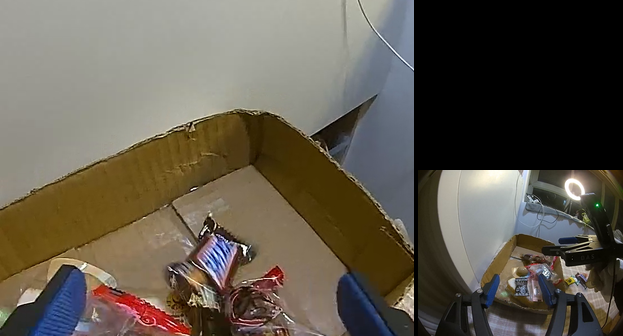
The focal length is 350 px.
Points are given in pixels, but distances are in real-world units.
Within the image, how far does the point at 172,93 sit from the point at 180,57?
3.4 centimetres

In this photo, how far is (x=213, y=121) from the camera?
24.9 centimetres

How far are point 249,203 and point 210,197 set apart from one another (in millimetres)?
29

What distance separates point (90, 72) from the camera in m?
0.23

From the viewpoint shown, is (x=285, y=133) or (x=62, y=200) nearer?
(x=62, y=200)

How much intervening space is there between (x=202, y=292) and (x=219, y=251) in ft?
0.12

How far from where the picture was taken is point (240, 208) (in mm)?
262

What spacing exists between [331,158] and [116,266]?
0.16 metres

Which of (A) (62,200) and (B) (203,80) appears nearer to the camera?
(A) (62,200)

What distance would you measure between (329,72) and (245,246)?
11.95 inches

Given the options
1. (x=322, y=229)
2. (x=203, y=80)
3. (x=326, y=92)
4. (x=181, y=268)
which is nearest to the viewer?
(x=181, y=268)

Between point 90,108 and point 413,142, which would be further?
point 413,142

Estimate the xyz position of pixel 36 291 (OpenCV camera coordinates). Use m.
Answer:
(-0.102, 0.073, 0.182)

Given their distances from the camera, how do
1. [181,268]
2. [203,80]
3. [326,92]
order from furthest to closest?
1. [326,92]
2. [203,80]
3. [181,268]

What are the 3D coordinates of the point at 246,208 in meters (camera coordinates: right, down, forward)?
(0.030, 0.030, 0.263)

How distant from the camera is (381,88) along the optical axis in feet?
1.93

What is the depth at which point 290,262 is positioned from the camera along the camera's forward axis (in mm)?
233

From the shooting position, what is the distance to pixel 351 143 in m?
0.71

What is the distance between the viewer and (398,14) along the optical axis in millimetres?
461

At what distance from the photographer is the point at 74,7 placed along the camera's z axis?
0.630ft

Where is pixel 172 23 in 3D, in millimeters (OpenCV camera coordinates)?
(-26, -110, 248)

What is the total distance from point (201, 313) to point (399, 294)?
0.353 ft

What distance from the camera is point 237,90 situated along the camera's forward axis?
0.35 metres
